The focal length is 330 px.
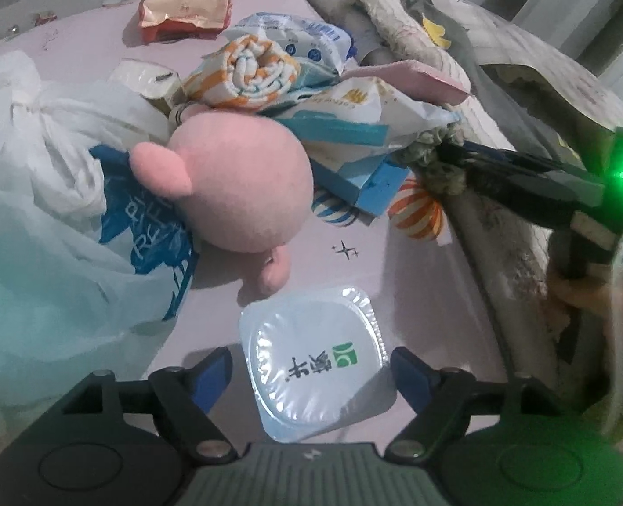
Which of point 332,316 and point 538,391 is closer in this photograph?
point 538,391

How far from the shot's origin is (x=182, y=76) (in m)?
0.278

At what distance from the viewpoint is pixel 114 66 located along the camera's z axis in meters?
0.268

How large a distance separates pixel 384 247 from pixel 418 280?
36 mm

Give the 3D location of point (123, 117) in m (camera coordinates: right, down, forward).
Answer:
(-0.098, -0.073, 0.143)

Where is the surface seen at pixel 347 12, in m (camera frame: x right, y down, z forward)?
(0.054, -0.363, 0.395)

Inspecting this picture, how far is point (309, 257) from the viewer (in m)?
0.224

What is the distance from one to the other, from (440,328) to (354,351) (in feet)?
0.412

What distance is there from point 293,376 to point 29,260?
0.111 meters

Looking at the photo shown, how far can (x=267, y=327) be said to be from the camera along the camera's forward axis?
13.2cm

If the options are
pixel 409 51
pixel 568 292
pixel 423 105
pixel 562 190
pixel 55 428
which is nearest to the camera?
pixel 55 428

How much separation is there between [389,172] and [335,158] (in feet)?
0.242

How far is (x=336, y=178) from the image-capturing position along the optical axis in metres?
0.235

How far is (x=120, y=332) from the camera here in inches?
4.55

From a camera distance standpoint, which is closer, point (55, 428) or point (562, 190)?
point (55, 428)

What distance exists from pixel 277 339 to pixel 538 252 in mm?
245

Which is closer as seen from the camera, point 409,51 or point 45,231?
point 45,231

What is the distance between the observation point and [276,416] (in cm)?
11.7

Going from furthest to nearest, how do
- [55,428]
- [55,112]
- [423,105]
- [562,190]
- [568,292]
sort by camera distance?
[423,105] → [568,292] → [562,190] → [55,112] → [55,428]

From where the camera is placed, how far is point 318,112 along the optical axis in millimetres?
198

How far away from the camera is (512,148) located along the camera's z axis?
0.296m

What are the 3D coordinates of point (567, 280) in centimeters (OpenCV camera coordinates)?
(17.9, 1.5, 17.9)

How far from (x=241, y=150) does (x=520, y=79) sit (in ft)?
1.673
